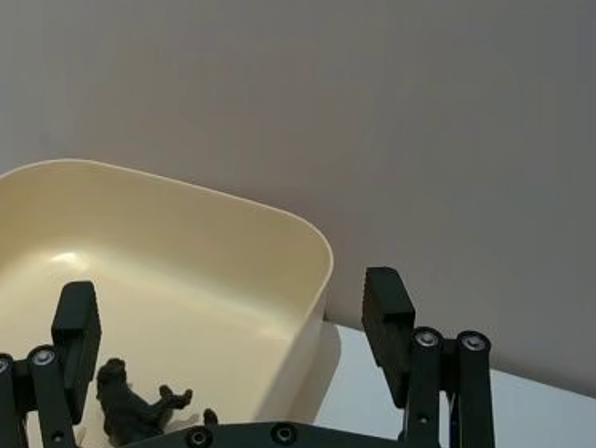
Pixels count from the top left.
Distance of point (456, 160) from the lens, in inches? Tell me briefly. Looks like 13.4in.
Range to point (80, 255), in inches? Answer in a sentence. It's 18.2in away.
Say the depth of point (582, 445). Measure in inches. Tell me briefly. About 14.6in from the camera.
From this vantage point, how far off is point (571, 178), in inches? Tell me briefly. Around 12.8in.
